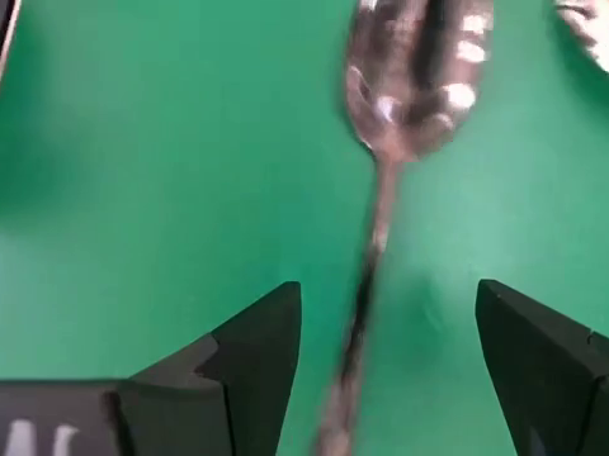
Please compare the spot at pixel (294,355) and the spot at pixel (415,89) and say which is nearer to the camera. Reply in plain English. The spot at pixel (294,355), by the look of it.
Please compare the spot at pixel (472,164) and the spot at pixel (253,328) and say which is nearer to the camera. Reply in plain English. The spot at pixel (253,328), by the look of it.
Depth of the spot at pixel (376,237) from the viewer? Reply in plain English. Looks like 137 millimetres.
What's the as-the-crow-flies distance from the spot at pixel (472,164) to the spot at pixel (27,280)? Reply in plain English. Close to 156 millimetres.
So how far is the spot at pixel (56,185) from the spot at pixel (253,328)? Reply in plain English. I'd say 109 millimetres.
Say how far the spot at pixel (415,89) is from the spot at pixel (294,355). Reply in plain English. Estimated: 95 millimetres.
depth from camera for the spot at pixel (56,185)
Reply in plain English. It's roughly 148 millimetres from the lens.
